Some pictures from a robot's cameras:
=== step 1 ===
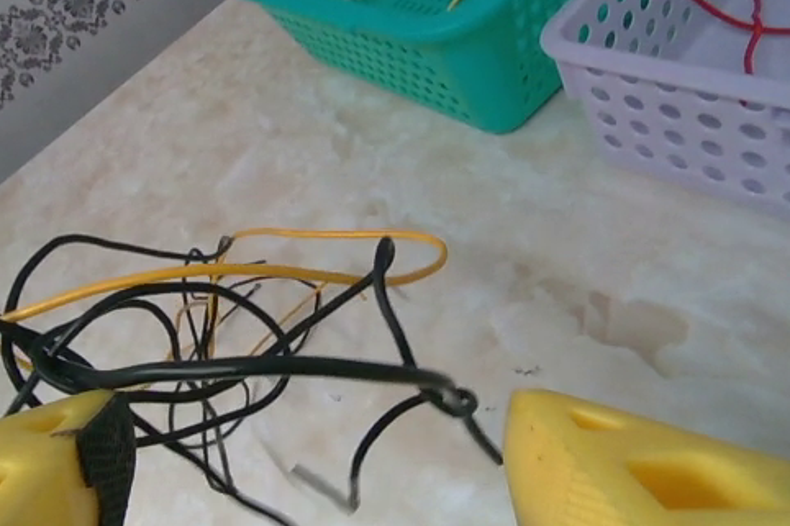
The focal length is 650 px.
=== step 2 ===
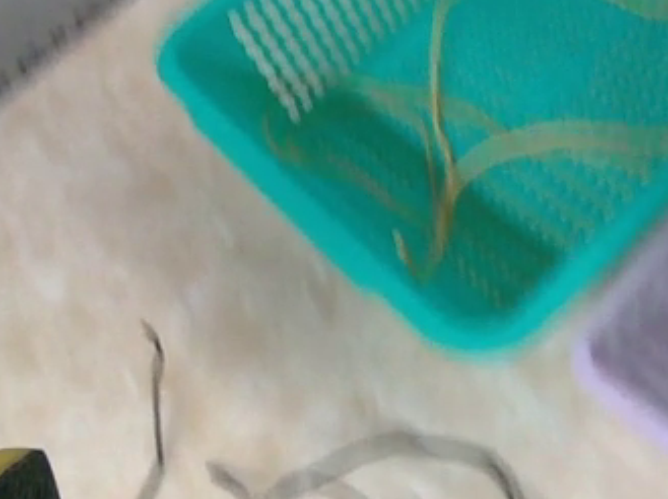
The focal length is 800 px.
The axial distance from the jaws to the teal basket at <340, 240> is 22.8cm.
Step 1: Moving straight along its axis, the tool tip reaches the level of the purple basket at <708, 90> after 13.6cm.
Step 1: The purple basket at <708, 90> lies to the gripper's right.
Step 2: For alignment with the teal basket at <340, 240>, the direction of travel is left.
